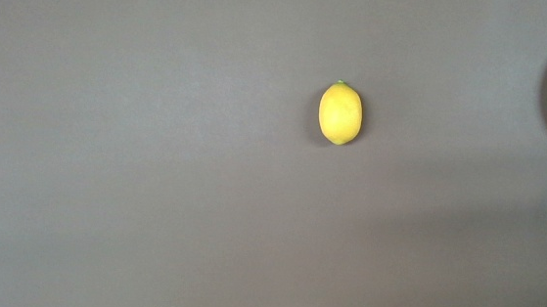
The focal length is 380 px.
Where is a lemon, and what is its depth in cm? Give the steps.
Position in the image: (340, 107)
Endpoints: (340, 80), (340, 144)
Size in the image = 144 - 80 = 64 px
True size ≈ 9.2 cm
Distance = focal length · true size / size in the image = 380 · 9.2 / 64 = 54.6 cm
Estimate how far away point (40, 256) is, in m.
0.647
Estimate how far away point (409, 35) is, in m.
0.569
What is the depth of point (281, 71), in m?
0.584
